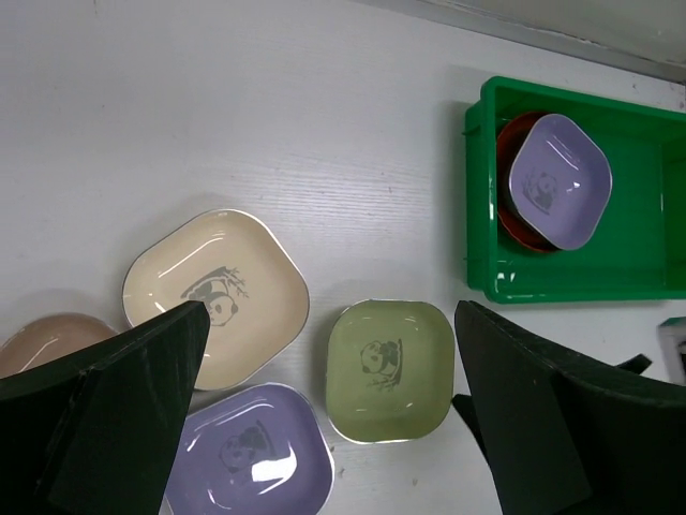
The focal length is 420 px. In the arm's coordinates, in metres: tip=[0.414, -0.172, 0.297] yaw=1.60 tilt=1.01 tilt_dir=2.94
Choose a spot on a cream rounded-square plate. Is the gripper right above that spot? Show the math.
Cream rounded-square plate: at (214, 294)
Where the gripper would land: (244, 303)
Error right in the picture ≈ -0.029 m
Error up in the picture ≈ 0.009 m
Picture right, in the arm's axes = (cos(yaw), sin(yaw)) = (cos(1.60), sin(1.60)) = (-0.029, 1.000)
Picture up, in the arm's axes = (-sin(yaw), cos(yaw)) = (-1.000, -0.029)
Move = error right × picture right + error up × picture up = -0.029 × (-0.029, 1.000) + 0.009 × (-1.000, -0.029) = (-0.008, -0.029) m
New position = tip + move = (0.414, -0.172) + (-0.008, -0.029) = (0.406, -0.201) m
Distance to move = √((-0.008)² + (-0.029)²) = 0.030 m
Lined up (within 0.02 m)? 0.030 ≥ 0.02, so no
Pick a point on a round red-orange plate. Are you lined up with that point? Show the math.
Round red-orange plate: at (504, 203)
Where the gripper would land: (244, 303)
Error right in the picture ≈ 0.276 m
Error up in the picture ≈ 0.109 m
Picture right, in the arm's axes = (cos(yaw), sin(yaw)) = (cos(1.60), sin(1.60)) = (-0.029, 1.000)
Picture up, in the arm's axes = (-sin(yaw), cos(yaw)) = (-1.000, -0.029)
Move = error right × picture right + error up × picture up = 0.276 × (-0.029, 1.000) + 0.109 × (-1.000, -0.029) = (-0.117, 0.273) m
New position = tip + move = (0.414, -0.172) + (-0.117, 0.273) = (0.297, 0.101) m
Distance to move = √((-0.117)² + 0.273²) = 0.297 m
Lined up (within 0.02 m)? 0.297 ≥ 0.02, so no
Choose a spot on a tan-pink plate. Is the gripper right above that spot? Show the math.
Tan-pink plate: at (42, 338)
Where the gripper would land: (244, 303)
Error right in the picture ≈ -0.165 m
Error up in the picture ≈ -0.027 m
Picture right, in the arm's axes = (cos(yaw), sin(yaw)) = (cos(1.60), sin(1.60)) = (-0.029, 1.000)
Picture up, in the arm's axes = (-sin(yaw), cos(yaw)) = (-1.000, -0.029)
Move = error right × picture right + error up × picture up = -0.165 × (-0.029, 1.000) + (-0.027) × (-1.000, -0.029) = (0.032, -0.164) m
New position = tip + move = (0.414, -0.172) + (0.032, -0.164) = (0.446, -0.336) m
Distance to move = √(0.032² + (-0.164)²) = 0.167 m
Lined up (within 0.02 m)? 0.167 ≥ 0.02, so no
